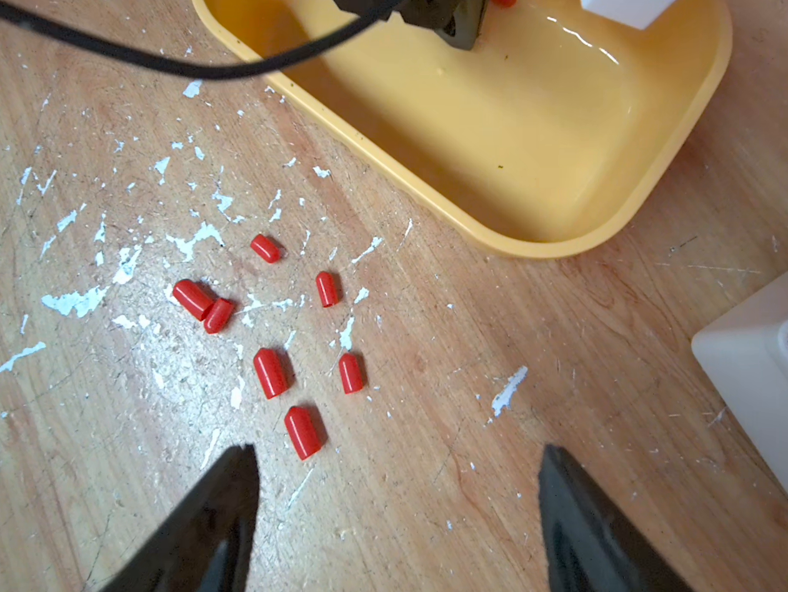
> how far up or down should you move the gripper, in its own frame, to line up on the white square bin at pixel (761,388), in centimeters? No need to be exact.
down: 4
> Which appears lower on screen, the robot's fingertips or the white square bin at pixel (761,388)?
the robot's fingertips
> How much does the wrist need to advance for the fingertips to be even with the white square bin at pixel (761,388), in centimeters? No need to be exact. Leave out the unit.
7
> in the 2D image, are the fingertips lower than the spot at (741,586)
no
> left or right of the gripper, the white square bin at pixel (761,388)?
right
